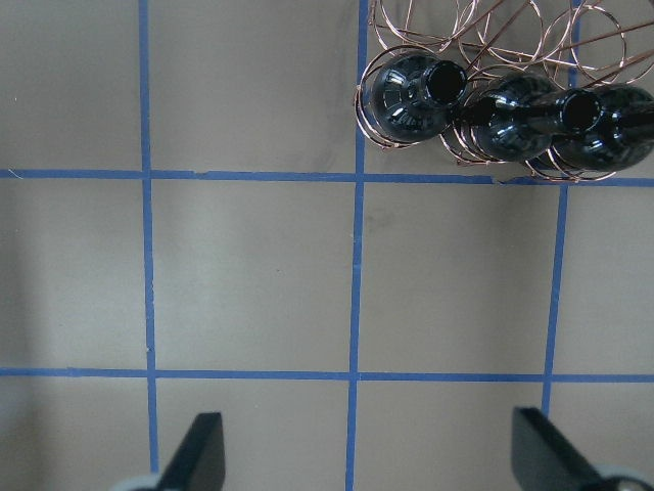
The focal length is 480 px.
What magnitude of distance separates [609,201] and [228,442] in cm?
53.7

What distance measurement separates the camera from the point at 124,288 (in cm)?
55.9

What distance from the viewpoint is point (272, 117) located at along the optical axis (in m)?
0.53

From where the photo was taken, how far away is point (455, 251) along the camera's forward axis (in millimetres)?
555

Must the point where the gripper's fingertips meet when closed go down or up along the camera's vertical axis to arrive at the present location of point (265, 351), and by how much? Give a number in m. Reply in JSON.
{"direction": "down", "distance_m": 0.069}

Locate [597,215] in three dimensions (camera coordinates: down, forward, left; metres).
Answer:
(-0.035, 0.550, -0.311)

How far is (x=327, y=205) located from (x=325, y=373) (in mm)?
203

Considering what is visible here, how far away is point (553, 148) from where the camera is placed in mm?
425

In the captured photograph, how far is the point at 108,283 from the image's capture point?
1.832 feet

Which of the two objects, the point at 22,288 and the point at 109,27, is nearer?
the point at 109,27

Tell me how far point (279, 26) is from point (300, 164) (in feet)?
0.49

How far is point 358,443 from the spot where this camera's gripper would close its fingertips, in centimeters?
46.6

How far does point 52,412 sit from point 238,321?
25.9cm

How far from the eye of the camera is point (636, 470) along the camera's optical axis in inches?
23.38

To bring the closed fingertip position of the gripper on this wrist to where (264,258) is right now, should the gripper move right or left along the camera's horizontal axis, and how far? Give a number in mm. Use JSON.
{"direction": "left", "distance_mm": 88}

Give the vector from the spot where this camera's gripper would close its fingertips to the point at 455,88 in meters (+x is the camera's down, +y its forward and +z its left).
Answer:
(-0.152, 0.125, -0.064)

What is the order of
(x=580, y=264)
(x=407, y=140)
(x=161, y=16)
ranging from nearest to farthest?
(x=407, y=140) < (x=161, y=16) < (x=580, y=264)

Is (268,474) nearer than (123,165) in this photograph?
No

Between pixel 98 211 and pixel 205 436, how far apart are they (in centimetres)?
48.7

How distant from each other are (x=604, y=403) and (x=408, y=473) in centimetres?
25.6

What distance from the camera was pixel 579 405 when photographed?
582 mm

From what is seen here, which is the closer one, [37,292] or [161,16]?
[161,16]

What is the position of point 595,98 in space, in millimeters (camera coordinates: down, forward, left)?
(-90, 290, -163)

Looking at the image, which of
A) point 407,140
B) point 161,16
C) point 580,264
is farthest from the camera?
point 580,264

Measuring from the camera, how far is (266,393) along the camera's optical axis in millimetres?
577

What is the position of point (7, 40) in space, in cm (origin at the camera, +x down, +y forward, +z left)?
(-22.7, 52.1, 35.6)

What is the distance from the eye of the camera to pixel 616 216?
0.55m
